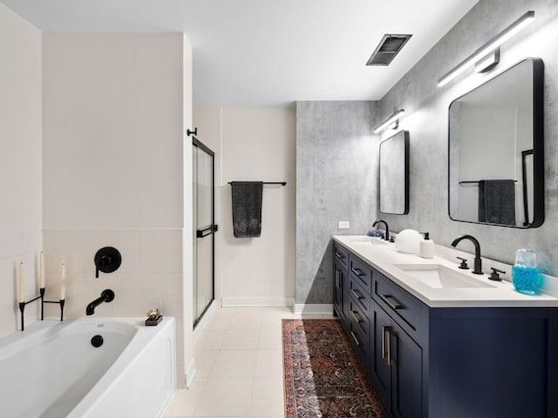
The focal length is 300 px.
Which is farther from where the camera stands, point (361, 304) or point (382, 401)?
point (361, 304)

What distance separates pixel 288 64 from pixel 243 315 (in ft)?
8.63

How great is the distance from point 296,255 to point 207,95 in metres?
2.02

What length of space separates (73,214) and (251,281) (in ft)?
7.05

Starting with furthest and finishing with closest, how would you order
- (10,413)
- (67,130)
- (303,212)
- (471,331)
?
(303,212)
(67,130)
(10,413)
(471,331)

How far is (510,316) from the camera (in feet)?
4.06

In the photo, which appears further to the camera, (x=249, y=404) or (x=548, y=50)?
(x=249, y=404)

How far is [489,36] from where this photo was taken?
1683mm

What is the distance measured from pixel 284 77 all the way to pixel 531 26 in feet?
6.00

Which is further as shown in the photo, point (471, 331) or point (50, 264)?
point (50, 264)

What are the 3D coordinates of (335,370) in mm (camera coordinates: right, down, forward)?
(426, 1218, 2295)

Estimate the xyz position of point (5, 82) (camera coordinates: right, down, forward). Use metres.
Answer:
(-1.61, -0.74, 1.79)

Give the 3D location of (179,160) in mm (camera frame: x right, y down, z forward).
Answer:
(-684, -334, 2086)

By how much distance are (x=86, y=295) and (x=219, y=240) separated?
1.76 metres

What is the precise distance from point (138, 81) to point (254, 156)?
1.79 metres

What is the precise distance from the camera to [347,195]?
346 centimetres

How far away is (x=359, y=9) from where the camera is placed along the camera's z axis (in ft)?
5.96

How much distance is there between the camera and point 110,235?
2.08m

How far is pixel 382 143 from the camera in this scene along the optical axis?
328 centimetres

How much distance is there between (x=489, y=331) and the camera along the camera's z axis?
125 centimetres

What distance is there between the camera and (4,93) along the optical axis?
70.2 inches

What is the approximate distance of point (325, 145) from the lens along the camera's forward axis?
3.46m

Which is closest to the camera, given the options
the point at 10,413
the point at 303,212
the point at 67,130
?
the point at 10,413
